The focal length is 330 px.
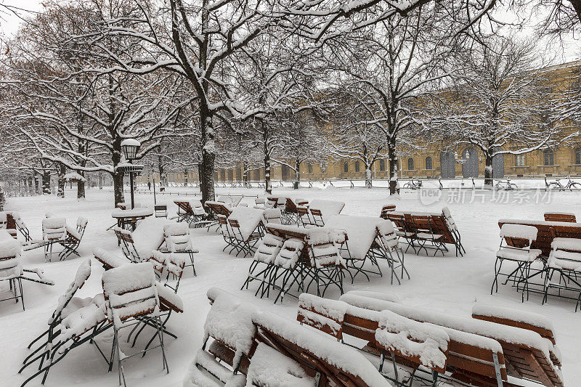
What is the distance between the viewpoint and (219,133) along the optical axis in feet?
80.1

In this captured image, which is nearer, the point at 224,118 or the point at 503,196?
the point at 224,118

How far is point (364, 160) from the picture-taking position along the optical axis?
114 ft

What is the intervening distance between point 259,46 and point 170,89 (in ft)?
19.8

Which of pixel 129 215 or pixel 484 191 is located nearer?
pixel 129 215

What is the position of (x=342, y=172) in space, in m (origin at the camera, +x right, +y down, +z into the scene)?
(9.54, -3.87, 60.69)

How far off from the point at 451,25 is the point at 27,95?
59.1 ft

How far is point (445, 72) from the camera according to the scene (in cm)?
1767

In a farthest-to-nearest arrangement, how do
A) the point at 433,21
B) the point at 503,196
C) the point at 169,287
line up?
the point at 503,196, the point at 433,21, the point at 169,287

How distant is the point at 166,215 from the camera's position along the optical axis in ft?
44.0

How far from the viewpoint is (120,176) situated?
1903cm

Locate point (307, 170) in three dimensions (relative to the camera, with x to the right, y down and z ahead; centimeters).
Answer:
(329, -433, 6362)

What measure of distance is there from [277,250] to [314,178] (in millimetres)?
54456

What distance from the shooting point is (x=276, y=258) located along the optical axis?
525cm

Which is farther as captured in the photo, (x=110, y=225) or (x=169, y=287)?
(x=110, y=225)

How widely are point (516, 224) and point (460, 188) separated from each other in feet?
77.6

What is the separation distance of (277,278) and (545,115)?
1045 inches

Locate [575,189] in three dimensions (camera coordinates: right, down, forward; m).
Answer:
(19.26, -0.25, 22.33)

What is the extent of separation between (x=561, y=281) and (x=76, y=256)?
10370 mm

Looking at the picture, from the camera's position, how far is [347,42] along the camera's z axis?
11.2 meters

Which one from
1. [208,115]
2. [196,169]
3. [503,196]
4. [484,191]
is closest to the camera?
[208,115]

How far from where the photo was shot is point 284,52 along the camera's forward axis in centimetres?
1501

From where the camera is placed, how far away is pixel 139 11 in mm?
17109
